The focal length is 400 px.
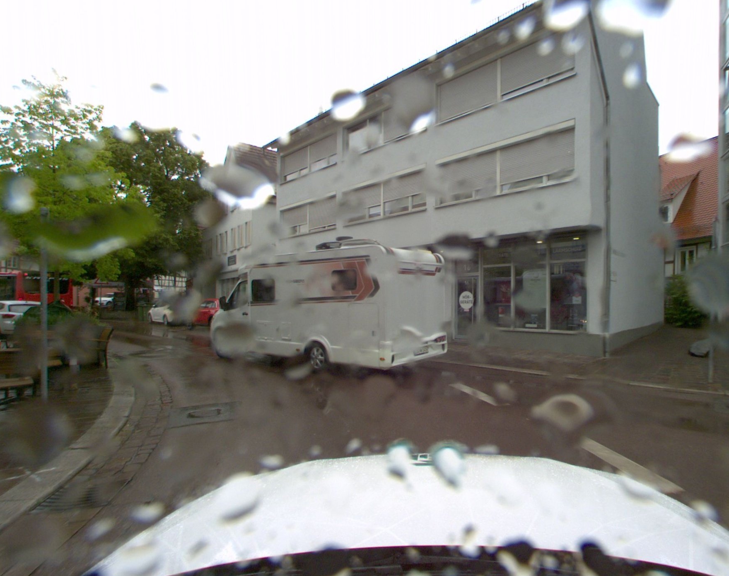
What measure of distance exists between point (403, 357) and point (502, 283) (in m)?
6.71

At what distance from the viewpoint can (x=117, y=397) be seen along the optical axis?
6.99 meters

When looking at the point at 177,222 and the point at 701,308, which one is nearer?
the point at 701,308

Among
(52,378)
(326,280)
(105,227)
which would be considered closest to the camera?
(52,378)

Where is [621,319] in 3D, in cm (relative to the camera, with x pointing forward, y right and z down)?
(1111, 775, 91)

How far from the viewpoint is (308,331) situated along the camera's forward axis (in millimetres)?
9026

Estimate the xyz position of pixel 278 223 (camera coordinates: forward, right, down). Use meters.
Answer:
(21.12, -4.16, -3.15)

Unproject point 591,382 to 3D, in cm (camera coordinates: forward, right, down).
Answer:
(712, 437, 180)

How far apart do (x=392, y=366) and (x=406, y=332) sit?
2.25 feet

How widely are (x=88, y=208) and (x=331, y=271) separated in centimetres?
566

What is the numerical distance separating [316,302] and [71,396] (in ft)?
14.1

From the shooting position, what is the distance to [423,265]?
810cm

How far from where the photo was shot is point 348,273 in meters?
8.30

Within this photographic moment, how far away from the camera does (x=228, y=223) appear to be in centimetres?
2833

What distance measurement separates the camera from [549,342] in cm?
1100

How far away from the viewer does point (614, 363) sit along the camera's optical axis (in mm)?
9321

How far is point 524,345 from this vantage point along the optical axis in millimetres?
11592

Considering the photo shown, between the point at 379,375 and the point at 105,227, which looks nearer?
the point at 379,375

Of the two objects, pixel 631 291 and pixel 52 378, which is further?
pixel 631 291

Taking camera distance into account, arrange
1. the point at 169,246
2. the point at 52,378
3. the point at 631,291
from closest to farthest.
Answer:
the point at 52,378
the point at 631,291
the point at 169,246

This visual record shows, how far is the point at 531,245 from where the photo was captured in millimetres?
12678

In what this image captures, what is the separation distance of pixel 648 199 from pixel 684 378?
917cm

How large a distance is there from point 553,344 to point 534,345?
0.60m
